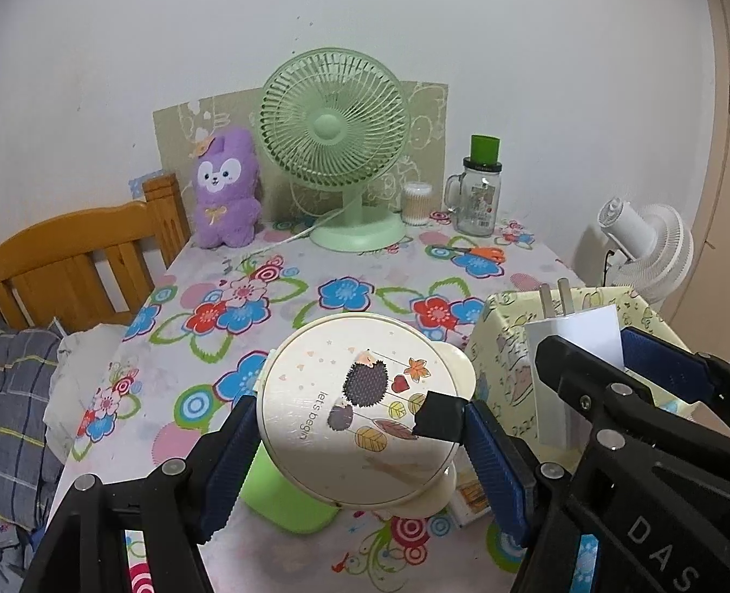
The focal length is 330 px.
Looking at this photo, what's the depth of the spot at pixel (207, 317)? From the lens, the spot at pixel (207, 317) is about 41.3 cm away.
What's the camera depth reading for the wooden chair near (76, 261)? The wooden chair near (76, 261) sits 59.8 cm from the camera.
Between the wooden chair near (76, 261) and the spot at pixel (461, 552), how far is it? The direct distance between the spot at pixel (461, 552) and the wooden chair near (76, 261) works out to 94.0 cm.
